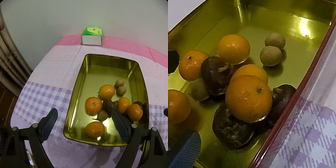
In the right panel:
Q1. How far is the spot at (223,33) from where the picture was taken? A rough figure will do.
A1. About 0.26 m.

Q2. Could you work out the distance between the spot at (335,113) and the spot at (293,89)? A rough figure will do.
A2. About 0.05 m.

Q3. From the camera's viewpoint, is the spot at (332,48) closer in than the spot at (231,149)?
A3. No.

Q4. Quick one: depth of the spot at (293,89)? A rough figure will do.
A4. About 0.16 m.

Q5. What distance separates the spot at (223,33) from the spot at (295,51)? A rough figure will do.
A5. About 0.11 m.

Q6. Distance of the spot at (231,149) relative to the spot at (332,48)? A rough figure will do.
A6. About 0.17 m.

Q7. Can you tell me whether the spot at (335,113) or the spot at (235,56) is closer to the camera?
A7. The spot at (335,113).

